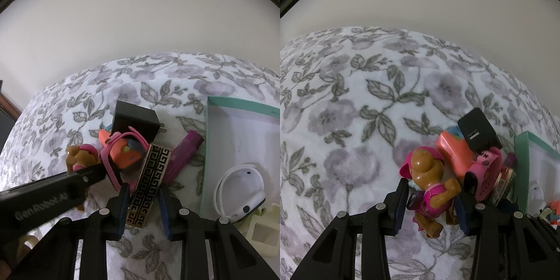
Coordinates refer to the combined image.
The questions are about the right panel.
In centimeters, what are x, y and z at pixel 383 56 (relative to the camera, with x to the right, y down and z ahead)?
(-6.8, -15.1, 19.9)

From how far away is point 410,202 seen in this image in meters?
0.10

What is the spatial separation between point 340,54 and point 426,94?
20.5 centimetres

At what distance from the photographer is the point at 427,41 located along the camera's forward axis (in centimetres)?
24.3

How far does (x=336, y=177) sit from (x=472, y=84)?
23.4 centimetres

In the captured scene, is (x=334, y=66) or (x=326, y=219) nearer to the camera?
(x=326, y=219)

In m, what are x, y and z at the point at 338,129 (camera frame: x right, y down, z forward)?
(-0.099, -0.015, 0.140)

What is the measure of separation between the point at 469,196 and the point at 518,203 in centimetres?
11.5

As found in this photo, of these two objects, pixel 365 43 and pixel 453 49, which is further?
pixel 453 49

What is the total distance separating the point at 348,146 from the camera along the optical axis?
0.14 metres

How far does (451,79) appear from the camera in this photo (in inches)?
7.58

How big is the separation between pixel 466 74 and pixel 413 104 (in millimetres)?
130

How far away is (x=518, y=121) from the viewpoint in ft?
0.67

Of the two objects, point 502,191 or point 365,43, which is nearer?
point 502,191

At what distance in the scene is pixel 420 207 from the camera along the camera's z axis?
9.9cm

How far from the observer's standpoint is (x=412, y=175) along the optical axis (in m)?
0.10

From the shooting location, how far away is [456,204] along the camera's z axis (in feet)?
0.29
